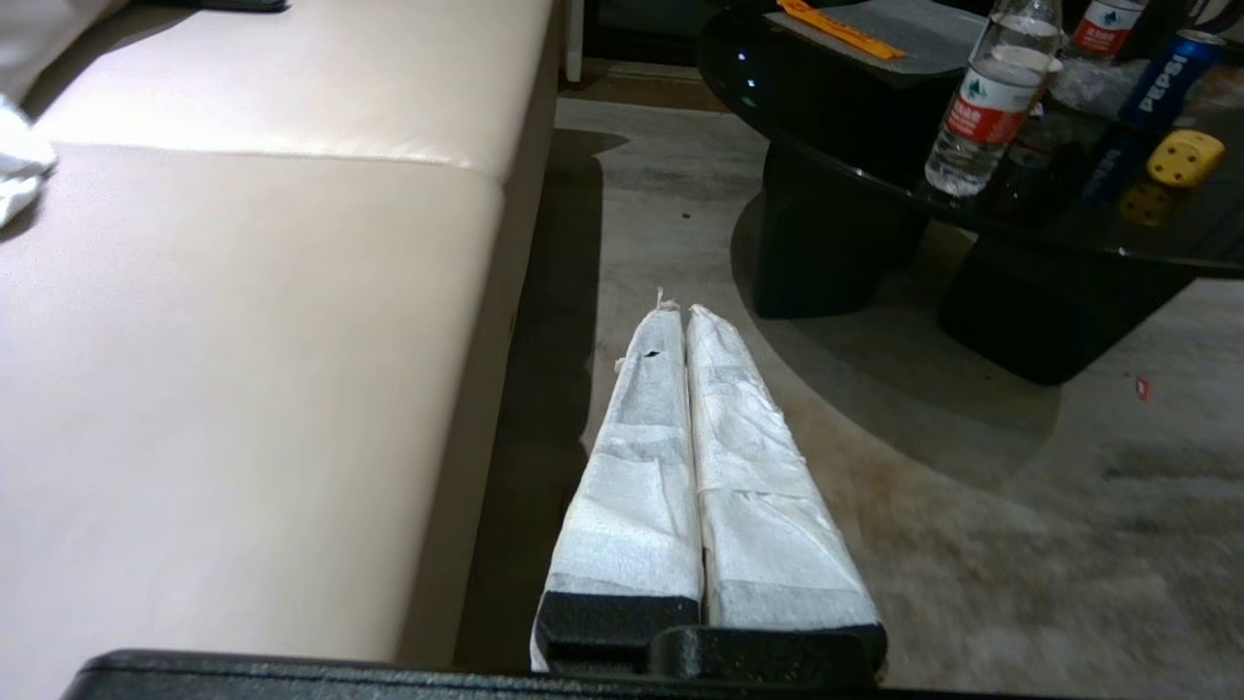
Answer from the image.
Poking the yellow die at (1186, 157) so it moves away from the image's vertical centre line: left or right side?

Left.

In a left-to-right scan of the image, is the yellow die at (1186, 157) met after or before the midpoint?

After.

